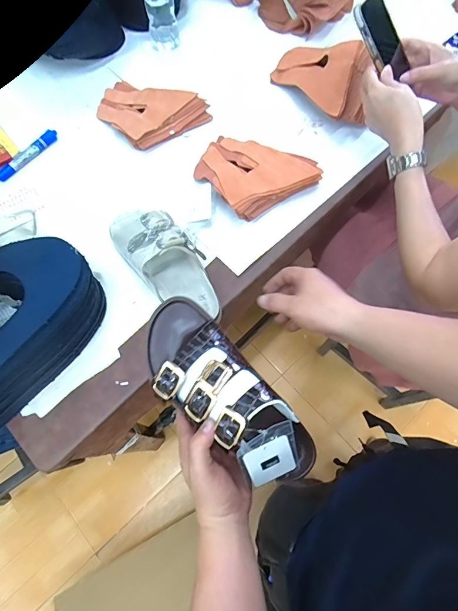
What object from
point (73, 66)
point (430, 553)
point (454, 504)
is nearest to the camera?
point (430, 553)

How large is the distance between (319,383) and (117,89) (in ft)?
3.29

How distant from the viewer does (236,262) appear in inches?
22.44

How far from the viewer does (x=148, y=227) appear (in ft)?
1.79

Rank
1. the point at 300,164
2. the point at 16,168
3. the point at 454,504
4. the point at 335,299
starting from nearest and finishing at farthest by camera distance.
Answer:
1. the point at 454,504
2. the point at 335,299
3. the point at 300,164
4. the point at 16,168

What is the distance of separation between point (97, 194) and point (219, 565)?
59.1 centimetres

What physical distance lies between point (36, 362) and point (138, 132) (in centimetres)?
42.5

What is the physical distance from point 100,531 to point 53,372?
83.0 centimetres

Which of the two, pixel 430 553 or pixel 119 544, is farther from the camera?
pixel 119 544

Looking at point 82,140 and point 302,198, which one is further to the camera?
point 82,140

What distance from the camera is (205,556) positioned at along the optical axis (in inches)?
13.30

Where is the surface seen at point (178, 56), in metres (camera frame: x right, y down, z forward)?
(-0.106, -0.525, 0.754)

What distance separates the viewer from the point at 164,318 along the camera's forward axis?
413 millimetres

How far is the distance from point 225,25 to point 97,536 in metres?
1.38

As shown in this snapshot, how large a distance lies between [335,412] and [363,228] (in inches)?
26.05

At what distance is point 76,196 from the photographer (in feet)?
2.11

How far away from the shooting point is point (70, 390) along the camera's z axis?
0.51 m

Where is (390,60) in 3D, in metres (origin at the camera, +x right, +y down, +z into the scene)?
(0.255, -0.388, 0.565)

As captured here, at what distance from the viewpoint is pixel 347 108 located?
0.62 meters

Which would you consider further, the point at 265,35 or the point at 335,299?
the point at 265,35

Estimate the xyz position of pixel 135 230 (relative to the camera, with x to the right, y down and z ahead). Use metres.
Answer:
(-0.144, -0.116, 0.553)

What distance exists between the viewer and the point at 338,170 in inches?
23.74

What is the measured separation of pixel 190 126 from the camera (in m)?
0.66
